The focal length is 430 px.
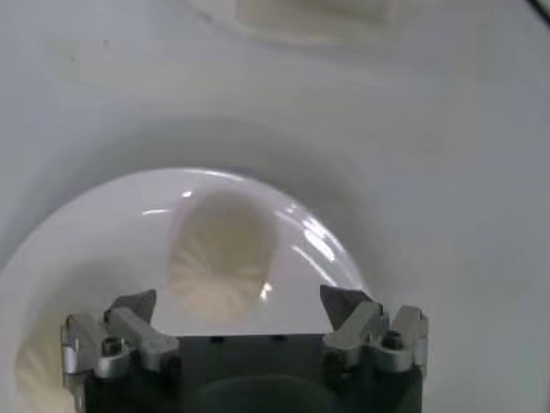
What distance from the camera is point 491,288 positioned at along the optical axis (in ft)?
1.33

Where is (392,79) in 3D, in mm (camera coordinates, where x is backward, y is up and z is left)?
(-388, 111, -102)

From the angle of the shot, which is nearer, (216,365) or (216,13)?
(216,365)

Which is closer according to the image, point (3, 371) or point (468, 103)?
point (3, 371)

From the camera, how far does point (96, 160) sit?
33.5 centimetres

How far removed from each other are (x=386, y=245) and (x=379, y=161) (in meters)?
0.07

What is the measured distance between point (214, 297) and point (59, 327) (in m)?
0.12

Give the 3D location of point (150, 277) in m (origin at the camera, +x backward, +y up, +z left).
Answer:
(-0.339, -0.057, 0.100)

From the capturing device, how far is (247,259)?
35.1 cm

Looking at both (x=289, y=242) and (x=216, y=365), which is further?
(x=289, y=242)

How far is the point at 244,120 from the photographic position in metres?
0.36

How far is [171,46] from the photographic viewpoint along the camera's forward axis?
348 millimetres

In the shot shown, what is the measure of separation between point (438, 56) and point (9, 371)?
0.44 meters

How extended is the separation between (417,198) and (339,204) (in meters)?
0.07

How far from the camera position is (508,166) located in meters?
0.41

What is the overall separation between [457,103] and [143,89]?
27.6cm

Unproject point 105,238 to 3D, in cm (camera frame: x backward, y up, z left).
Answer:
(-32.5, -2.5, 13.3)

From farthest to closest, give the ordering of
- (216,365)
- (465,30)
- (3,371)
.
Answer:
(465,30) > (3,371) > (216,365)

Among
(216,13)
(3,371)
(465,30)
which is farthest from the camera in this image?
(465,30)

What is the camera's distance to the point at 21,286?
30.5cm

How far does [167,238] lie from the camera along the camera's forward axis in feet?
1.11

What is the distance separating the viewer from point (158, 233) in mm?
337

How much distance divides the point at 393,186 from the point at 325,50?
0.13m
